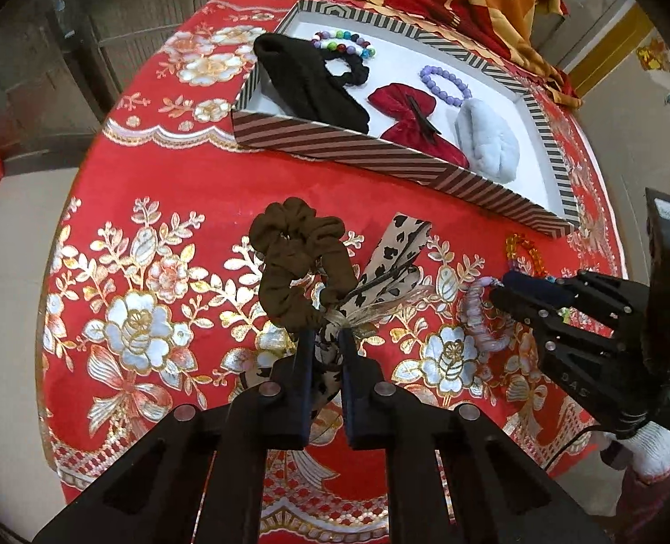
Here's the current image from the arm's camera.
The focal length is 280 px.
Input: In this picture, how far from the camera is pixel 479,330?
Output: Seen from the camera, pixel 479,330 lies at a depth of 17.4 cm.
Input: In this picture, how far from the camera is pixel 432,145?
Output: Seen from the camera, pixel 432,145 lies at a depth of 18.8 cm.
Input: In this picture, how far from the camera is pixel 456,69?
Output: Seen from the camera, pixel 456,69 lies at a depth of 26.5 cm.
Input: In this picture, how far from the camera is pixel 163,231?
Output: Seen from the camera, pixel 163,231 lies at a depth of 15.0 cm.
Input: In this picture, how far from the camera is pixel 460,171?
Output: Seen from the camera, pixel 460,171 lies at a depth of 16.7 cm.
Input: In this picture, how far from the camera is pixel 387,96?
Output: Seen from the camera, pixel 387,96 lies at a depth of 20.0 cm.
